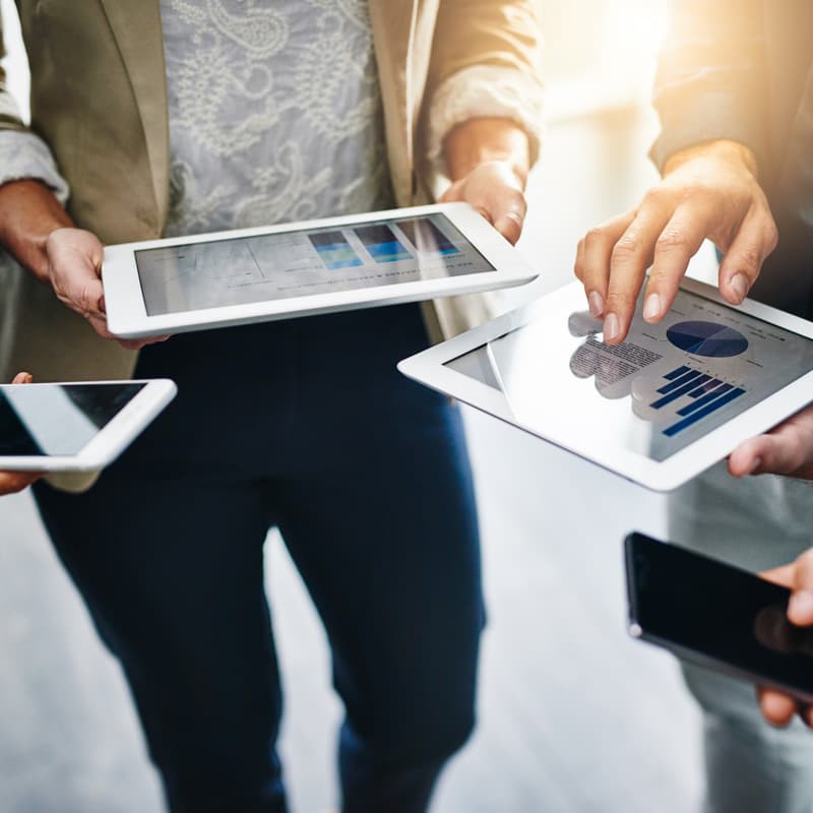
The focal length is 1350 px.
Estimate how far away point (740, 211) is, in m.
0.776
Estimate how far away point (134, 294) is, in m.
0.752
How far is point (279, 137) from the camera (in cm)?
82.5
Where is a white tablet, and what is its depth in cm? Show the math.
Position in the image: (306, 270)
Edges: (105, 292), (510, 246)
Apparent size = sqrt((510 - 105)**2 + (292 - 246)**2) = 408 px
True size ~ 23.4 cm
Distance = focal length * true size / apparent size = 1350 * 23.4 / 408 = 77.4 cm
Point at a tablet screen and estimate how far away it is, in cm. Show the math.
Position in the image: (303, 262)
Edges: (141, 280), (474, 247)
Apparent size = sqrt((474 - 141)**2 + (280 - 247)**2) = 335 px
True size ~ 19.4 cm
Distance = focal length * true size / apparent size = 1350 * 19.4 / 335 = 78.2 cm
